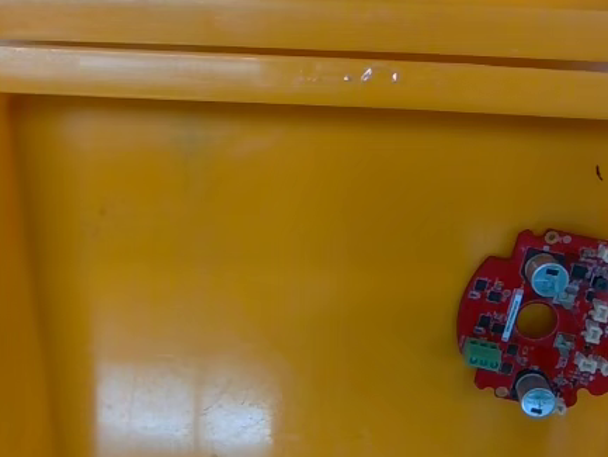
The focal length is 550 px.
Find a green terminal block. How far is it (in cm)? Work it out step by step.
Pixel: (475, 352)
Endpoints: (464, 351), (500, 358)
Size in pixels = sqrt((500 - 464)**2 + (358 - 351)**2) = 37 px
Actual size ~ 1.8 cm
Distance from the camera = focal length * actual size / size in pixels = 550 * 1.8 / 37 = 26.8 cm
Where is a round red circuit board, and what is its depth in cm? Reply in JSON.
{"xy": [597, 328], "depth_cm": 25.9}
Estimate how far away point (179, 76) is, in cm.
17.4
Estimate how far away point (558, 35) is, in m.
0.174
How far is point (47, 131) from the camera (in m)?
0.242
